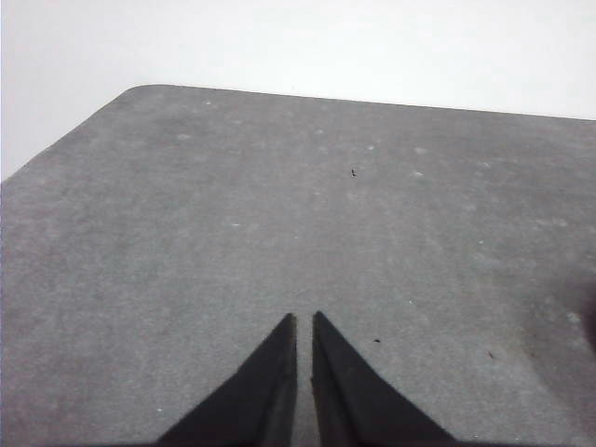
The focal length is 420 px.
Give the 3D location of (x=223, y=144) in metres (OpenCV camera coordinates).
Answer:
(-0.099, -0.097, 0.519)

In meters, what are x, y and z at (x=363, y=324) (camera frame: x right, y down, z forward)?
(0.040, 0.068, 0.287)

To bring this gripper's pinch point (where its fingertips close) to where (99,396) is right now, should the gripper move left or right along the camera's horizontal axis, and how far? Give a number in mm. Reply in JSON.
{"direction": "left", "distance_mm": 111}

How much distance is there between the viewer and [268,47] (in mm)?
660

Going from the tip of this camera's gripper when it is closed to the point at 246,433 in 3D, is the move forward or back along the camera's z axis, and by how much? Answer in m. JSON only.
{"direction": "back", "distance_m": 0.054}

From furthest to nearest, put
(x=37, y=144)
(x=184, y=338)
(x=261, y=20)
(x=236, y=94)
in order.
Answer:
(x=37, y=144) > (x=236, y=94) > (x=261, y=20) > (x=184, y=338)

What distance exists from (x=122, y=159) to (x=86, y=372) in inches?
11.09

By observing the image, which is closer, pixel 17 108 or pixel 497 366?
pixel 497 366

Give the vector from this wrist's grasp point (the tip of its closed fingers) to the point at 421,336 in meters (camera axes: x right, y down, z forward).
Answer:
(0.076, 0.045, 0.159)

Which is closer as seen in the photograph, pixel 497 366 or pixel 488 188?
pixel 497 366

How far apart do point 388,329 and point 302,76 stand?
1.667 feet

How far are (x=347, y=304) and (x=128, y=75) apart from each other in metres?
0.579

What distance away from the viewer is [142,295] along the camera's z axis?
294 mm

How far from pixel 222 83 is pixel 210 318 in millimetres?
509

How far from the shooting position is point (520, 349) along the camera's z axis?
27.9cm

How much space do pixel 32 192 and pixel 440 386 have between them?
1.260 feet

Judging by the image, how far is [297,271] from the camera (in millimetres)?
329

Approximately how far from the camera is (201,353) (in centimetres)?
25.7

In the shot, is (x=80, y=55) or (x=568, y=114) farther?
(x=568, y=114)

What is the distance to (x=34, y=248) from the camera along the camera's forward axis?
32.7cm

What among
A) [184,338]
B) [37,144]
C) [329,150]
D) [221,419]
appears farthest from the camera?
[37,144]

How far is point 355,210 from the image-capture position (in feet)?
1.353

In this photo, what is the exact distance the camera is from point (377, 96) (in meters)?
0.699

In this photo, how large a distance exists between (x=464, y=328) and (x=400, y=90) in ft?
1.633

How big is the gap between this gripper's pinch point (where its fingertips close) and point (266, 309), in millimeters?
173

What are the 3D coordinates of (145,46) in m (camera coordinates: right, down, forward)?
(-0.247, -0.277, 0.661)

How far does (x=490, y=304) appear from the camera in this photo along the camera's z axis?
1.028 ft
